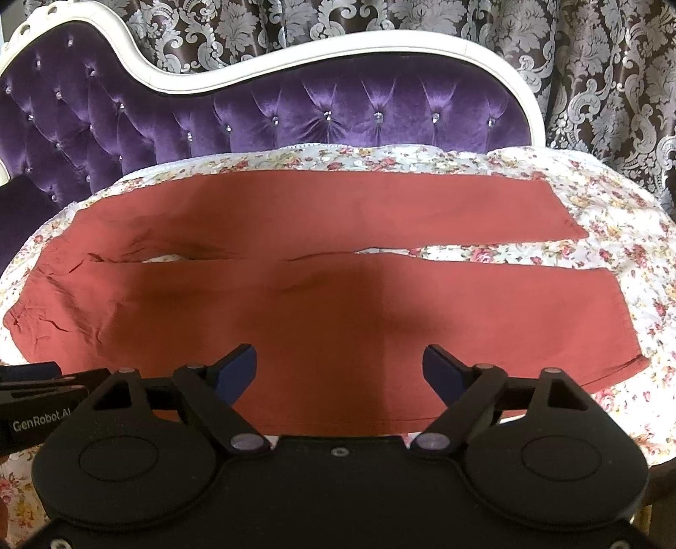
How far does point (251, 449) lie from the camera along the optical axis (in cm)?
5.2

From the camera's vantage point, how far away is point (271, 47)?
1.599 feet

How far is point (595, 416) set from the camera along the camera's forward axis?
5.1 centimetres

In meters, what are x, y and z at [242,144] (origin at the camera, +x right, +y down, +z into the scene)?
(-0.196, -0.256, 0.562)

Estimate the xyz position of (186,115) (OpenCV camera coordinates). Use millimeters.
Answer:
(-323, -329, 536)

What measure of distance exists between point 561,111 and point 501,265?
0.453 meters

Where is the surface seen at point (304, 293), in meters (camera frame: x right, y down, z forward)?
(-0.035, 0.018, 0.293)

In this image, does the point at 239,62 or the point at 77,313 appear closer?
the point at 77,313

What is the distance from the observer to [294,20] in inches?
16.83

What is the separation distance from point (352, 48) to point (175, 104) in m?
0.377

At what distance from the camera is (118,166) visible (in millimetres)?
576

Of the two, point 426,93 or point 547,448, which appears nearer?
point 547,448

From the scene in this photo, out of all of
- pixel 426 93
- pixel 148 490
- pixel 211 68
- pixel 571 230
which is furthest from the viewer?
pixel 211 68

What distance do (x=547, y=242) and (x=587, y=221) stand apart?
0.345ft

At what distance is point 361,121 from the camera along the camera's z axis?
50.4cm

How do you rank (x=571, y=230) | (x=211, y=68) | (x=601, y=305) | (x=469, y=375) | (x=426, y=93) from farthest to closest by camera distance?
(x=211, y=68)
(x=426, y=93)
(x=571, y=230)
(x=601, y=305)
(x=469, y=375)

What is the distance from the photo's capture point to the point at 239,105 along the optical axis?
514 mm

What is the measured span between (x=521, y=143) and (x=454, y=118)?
0.147 meters

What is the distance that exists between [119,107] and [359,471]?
2.601ft

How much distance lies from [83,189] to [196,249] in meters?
0.559

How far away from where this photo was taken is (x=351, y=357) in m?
0.245

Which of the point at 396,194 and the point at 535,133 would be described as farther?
the point at 535,133

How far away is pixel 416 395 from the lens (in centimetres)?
22.0
